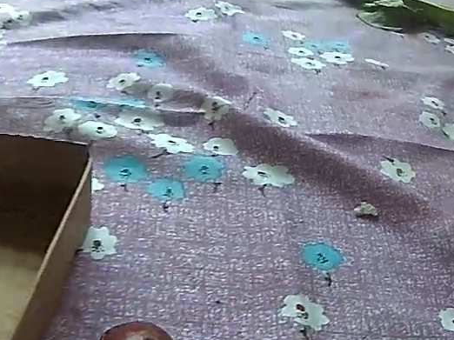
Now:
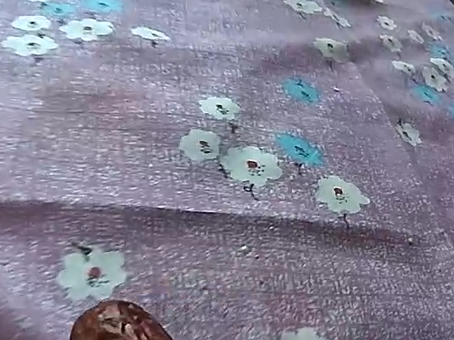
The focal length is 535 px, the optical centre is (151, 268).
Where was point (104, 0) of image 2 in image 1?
[338, 42]
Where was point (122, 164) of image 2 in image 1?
[392, 125]
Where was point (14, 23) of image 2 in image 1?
[289, 50]
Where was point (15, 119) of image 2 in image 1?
[322, 99]
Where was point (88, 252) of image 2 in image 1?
[392, 161]
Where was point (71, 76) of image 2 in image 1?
[344, 81]
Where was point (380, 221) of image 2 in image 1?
out of view
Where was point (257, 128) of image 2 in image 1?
out of view
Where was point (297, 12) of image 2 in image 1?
out of view
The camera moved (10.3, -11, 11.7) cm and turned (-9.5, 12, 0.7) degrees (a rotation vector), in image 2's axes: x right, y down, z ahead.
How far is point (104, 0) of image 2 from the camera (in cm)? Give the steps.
Match in image 1: (338, 42)
Lens distortion: too large to triangulate
Depth by eye ≈ 29.1 cm
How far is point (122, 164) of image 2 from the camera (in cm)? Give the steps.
Match in image 1: (392, 125)
Lens distortion: too large to triangulate
Depth by eye ≈ 21.4 cm
